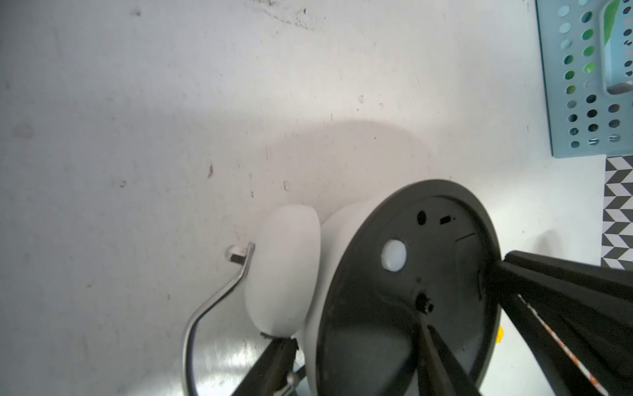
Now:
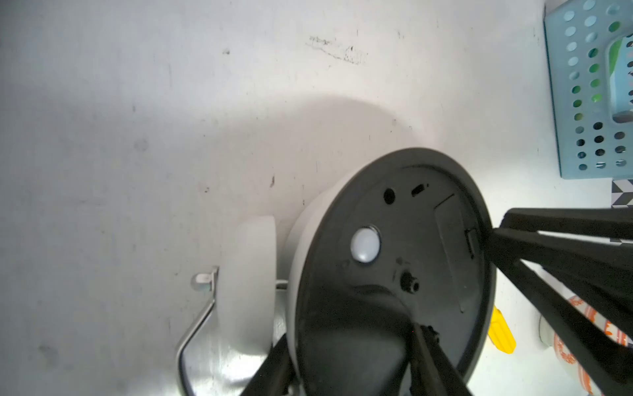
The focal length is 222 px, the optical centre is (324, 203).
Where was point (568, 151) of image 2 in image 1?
[560, 128]
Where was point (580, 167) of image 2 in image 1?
[572, 145]
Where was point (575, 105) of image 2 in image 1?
[567, 77]
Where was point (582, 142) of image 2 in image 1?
[574, 117]
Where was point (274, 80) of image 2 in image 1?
[206, 49]
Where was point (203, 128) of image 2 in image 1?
[111, 108]
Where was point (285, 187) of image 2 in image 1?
[226, 176]
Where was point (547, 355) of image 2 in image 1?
hidden
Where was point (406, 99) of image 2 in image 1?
[375, 72]
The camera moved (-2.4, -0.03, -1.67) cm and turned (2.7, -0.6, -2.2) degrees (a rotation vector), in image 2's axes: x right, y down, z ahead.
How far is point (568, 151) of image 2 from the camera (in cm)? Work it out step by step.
Same point in image 1: (560, 128)
Lens distortion: small
With the camera's turn undone = (560, 128) rotated by (-2.7, 0.6, 2.2) degrees = (564, 148)
Disparity in x = 564 - 568 = -4 px, too small to triangulate
Depth by eye ~ 26.7 cm
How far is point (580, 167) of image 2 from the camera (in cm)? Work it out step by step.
Same point in image 1: (572, 145)
Lens distortion: small
With the camera's turn undone = (572, 145) rotated by (-2.7, 0.6, 2.2) degrees = (577, 165)
Disparity in x = 577 - 580 = -3 px, too small to triangulate
Depth by eye ~ 26.4 cm
